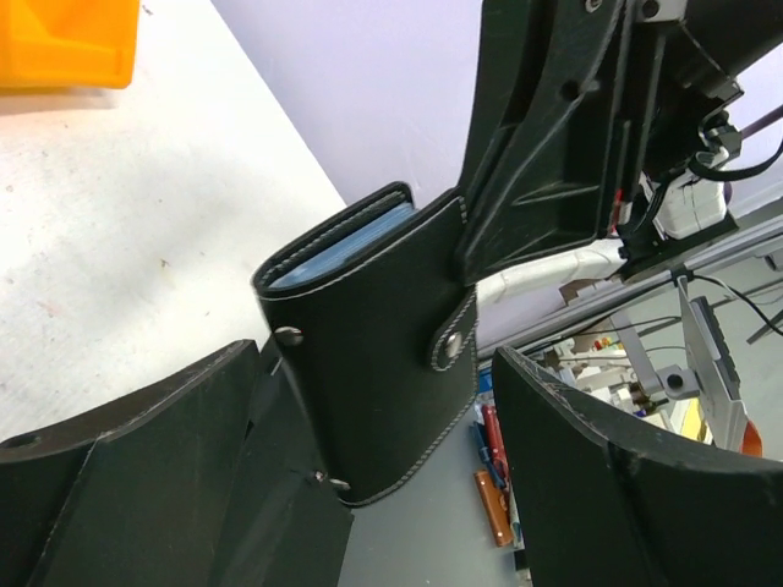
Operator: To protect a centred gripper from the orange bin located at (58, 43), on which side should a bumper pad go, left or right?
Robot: left
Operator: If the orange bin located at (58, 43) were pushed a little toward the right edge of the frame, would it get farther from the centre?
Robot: no
